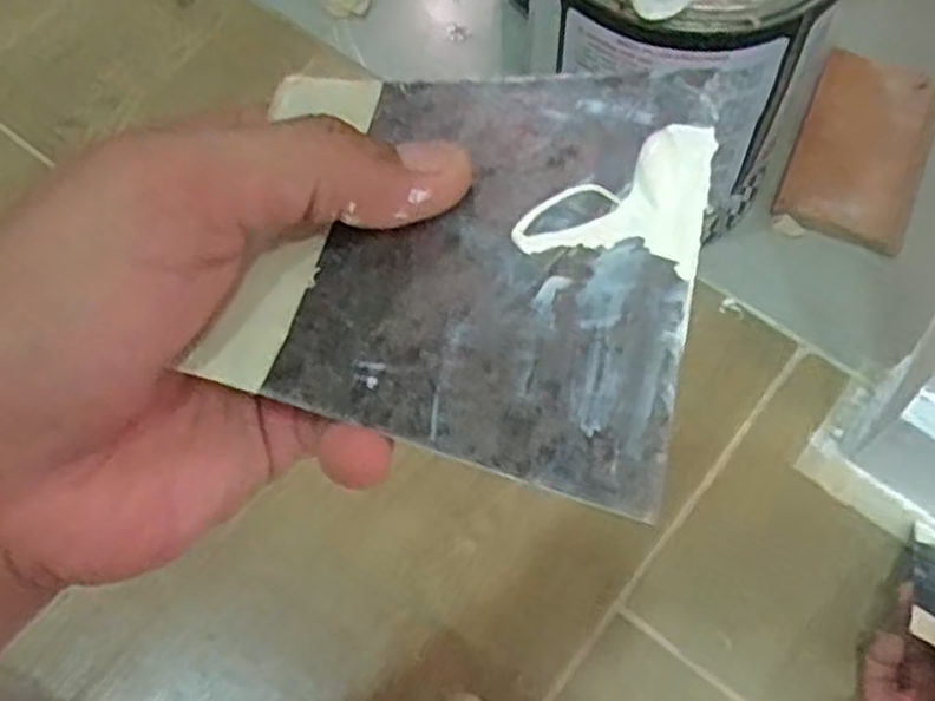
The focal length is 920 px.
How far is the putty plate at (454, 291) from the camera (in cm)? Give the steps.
Edge pixels: (182, 360), (681, 360)
Physical size ≈ 10.3 cm
Size in pixels = 681 - 182 = 499 px
Distance = focal length × physical size / size in pixels = 920 × 10.3 / 499 = 19.0 cm
